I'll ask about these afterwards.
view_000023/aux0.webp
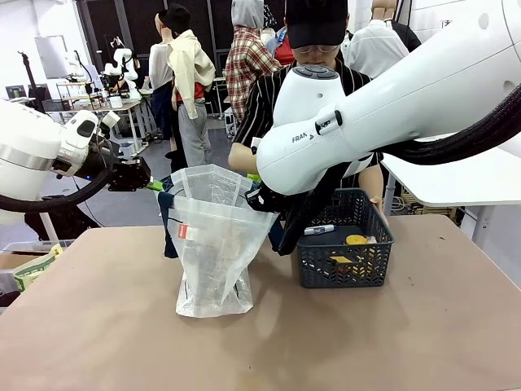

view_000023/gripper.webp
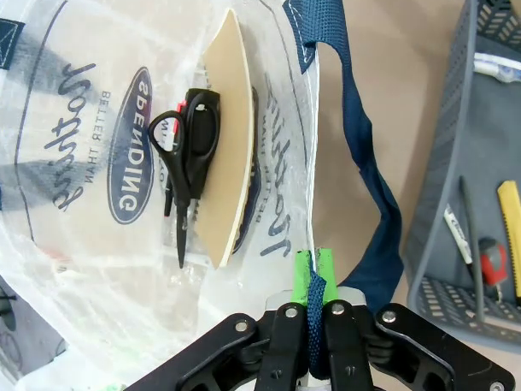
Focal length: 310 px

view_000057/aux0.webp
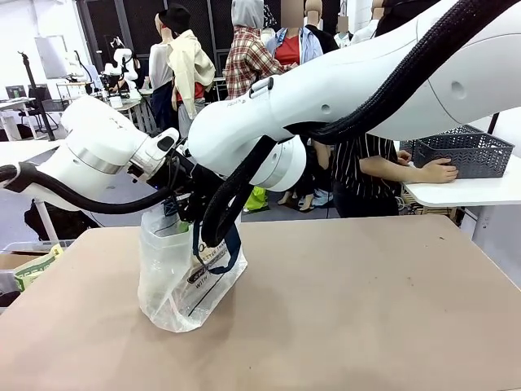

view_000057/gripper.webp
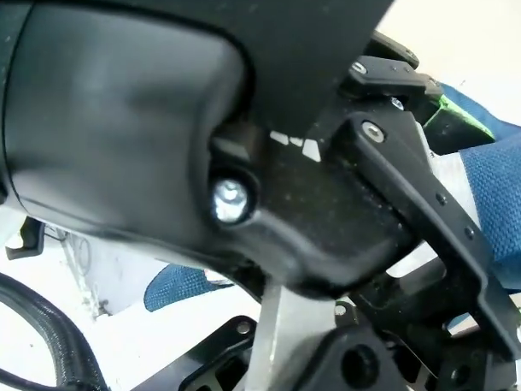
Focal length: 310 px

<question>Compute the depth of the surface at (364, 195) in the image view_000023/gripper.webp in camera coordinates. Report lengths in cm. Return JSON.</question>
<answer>{"answer_cm": 30.5}</answer>
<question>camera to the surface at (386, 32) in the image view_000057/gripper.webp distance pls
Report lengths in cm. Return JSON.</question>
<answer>{"answer_cm": 34.2}</answer>
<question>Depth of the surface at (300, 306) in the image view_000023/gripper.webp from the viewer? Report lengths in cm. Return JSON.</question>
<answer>{"answer_cm": 10.6}</answer>
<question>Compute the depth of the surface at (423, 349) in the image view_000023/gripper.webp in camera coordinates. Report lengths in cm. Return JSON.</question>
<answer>{"answer_cm": 7.6}</answer>
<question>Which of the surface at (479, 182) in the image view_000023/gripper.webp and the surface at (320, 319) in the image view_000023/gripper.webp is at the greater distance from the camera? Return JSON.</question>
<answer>{"answer": "surface at (479, 182) in the image view_000023/gripper.webp"}</answer>
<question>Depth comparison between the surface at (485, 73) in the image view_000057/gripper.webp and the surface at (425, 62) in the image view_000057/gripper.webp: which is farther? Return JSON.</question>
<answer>{"answer": "surface at (425, 62) in the image view_000057/gripper.webp"}</answer>
